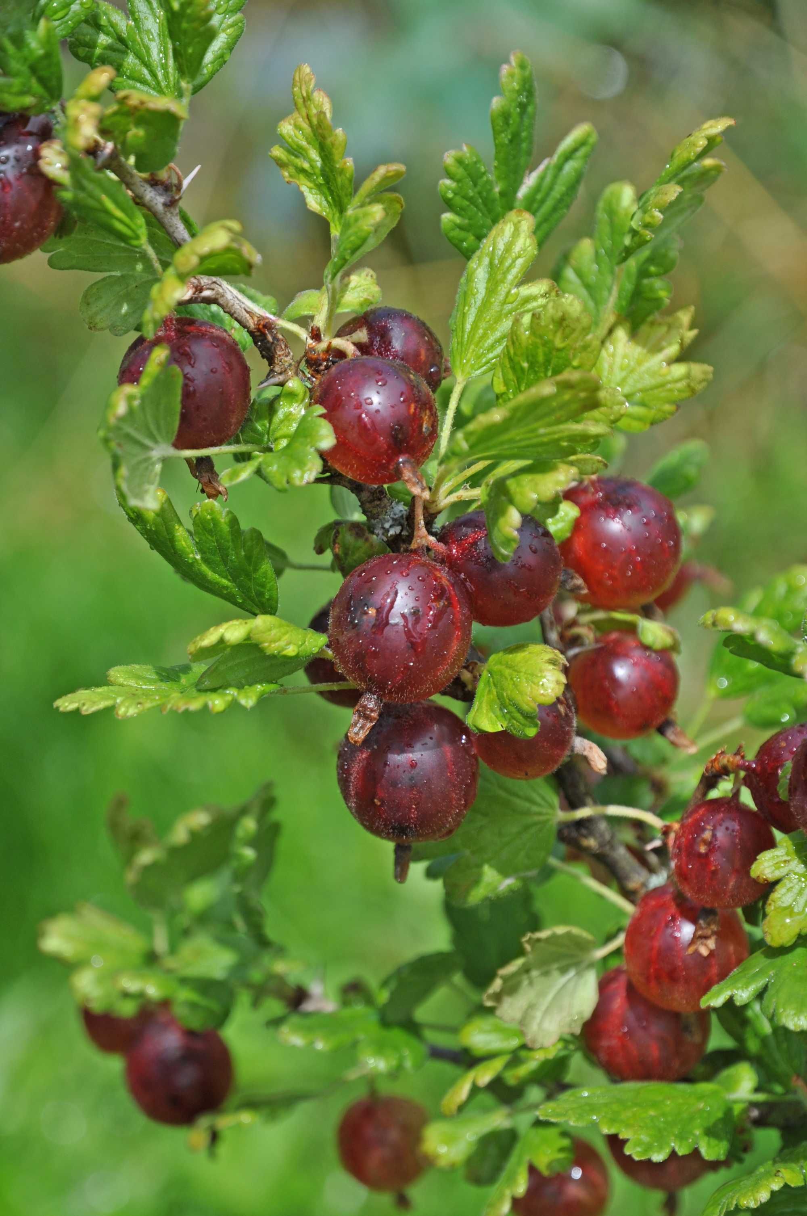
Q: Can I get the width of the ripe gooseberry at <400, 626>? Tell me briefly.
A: Roughly 0.7 in.
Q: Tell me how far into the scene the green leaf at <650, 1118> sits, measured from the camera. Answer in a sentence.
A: That's 8.4 in.
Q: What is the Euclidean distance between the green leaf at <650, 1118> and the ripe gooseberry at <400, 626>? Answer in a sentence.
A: I'd say 2.8 in.
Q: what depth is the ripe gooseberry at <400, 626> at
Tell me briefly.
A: Close to 7.6 in.
